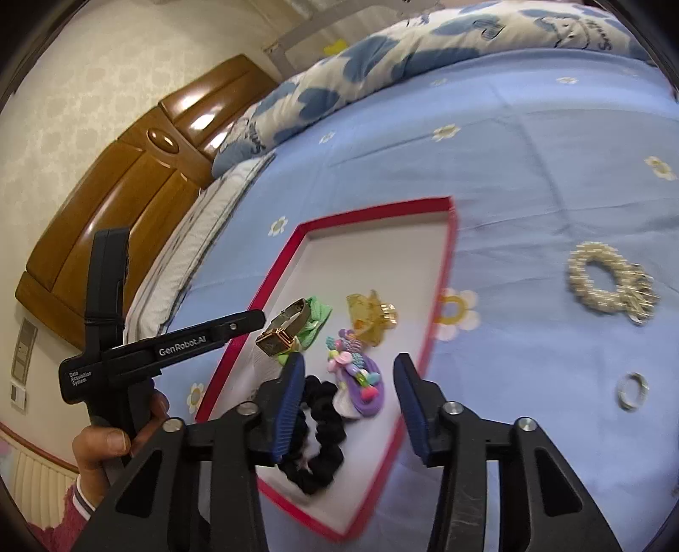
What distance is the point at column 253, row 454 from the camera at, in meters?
0.064 meters
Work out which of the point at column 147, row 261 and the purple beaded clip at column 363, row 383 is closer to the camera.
the purple beaded clip at column 363, row 383
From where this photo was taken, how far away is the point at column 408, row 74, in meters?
0.547 meters
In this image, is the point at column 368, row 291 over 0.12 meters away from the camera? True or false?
true
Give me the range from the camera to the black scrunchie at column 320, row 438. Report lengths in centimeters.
16.2 centimeters
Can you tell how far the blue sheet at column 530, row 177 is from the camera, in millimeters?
201 millimeters
